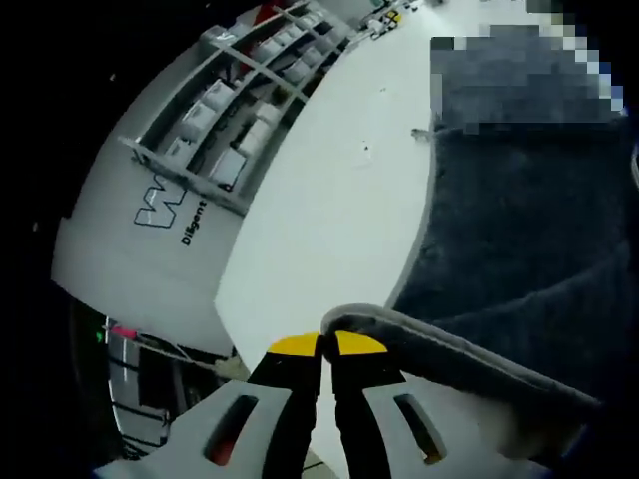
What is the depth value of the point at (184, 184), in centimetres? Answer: Estimated at 193.4 cm.
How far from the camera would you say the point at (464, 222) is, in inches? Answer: The depth is 7.0 in.
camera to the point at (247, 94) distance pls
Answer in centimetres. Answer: I'd estimate 228.4 cm.
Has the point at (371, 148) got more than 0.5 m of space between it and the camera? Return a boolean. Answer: False
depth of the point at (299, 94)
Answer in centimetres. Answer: Its depth is about 205.5 cm.
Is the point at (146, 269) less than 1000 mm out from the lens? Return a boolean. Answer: False
